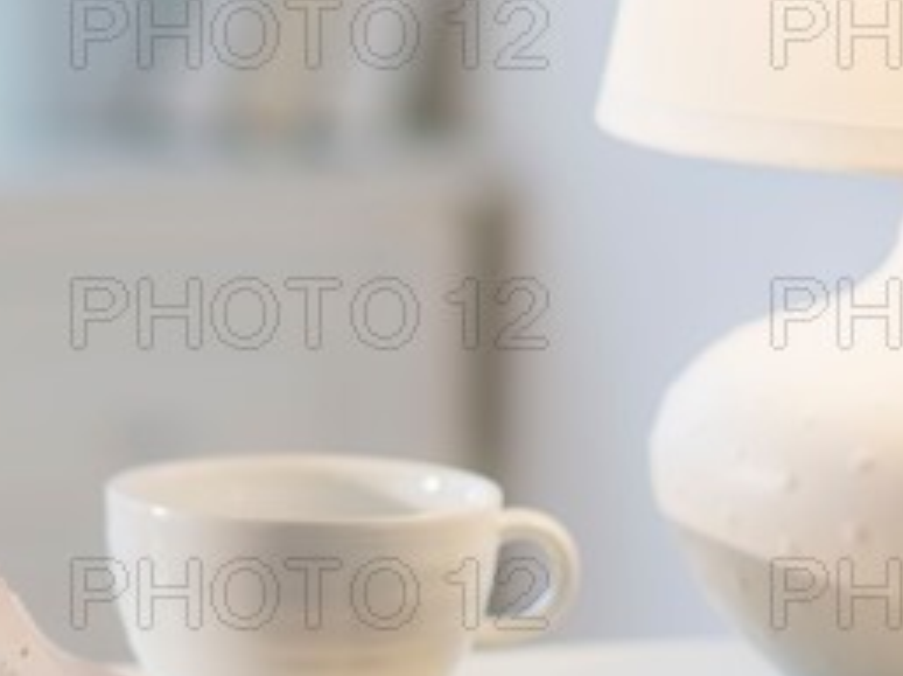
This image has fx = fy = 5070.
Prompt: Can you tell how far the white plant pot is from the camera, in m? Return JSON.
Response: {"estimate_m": 3.01}

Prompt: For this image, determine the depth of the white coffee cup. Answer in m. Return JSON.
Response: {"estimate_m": 1.62}

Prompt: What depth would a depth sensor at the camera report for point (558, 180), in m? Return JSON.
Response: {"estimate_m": 2.76}

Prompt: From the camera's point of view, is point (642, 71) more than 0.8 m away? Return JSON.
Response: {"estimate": true}

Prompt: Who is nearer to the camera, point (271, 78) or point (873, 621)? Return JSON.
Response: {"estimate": "point (873, 621)"}

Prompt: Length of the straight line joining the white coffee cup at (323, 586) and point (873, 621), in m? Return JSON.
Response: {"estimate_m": 0.18}

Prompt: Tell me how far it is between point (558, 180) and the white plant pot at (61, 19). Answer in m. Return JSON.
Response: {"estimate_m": 0.39}

